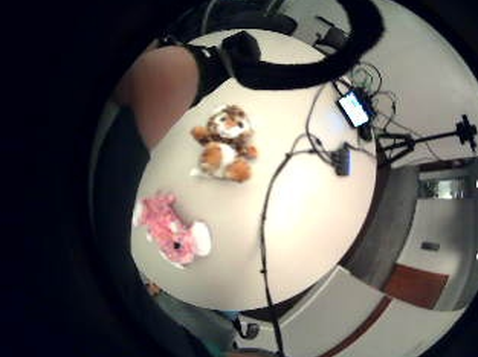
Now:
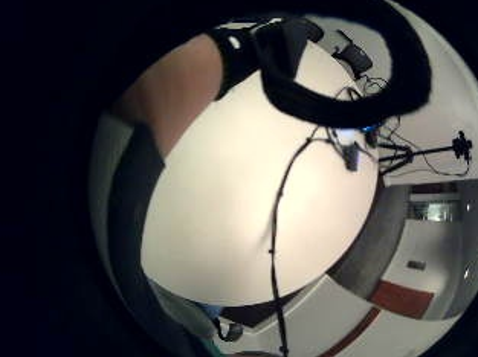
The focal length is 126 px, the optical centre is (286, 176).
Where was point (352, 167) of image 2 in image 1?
[342, 172]
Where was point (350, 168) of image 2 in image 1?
[341, 174]
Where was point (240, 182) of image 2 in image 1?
[225, 214]
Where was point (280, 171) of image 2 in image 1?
[261, 197]
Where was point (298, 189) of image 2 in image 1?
[282, 210]
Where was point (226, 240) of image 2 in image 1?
[225, 261]
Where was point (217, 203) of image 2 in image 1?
[211, 234]
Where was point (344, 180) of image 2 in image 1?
[335, 187]
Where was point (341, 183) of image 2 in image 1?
[332, 190]
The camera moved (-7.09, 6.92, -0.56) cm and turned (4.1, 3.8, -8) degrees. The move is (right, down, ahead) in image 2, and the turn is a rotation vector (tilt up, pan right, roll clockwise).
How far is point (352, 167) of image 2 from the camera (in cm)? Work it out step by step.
Same point in image 1: (342, 172)
Lens distortion: too large to triangulate
Depth by eye ≈ 37.7 cm
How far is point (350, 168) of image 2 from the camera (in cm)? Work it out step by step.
Same point in image 1: (341, 174)
Lens distortion: too large to triangulate
Depth by eye ≈ 38.2 cm
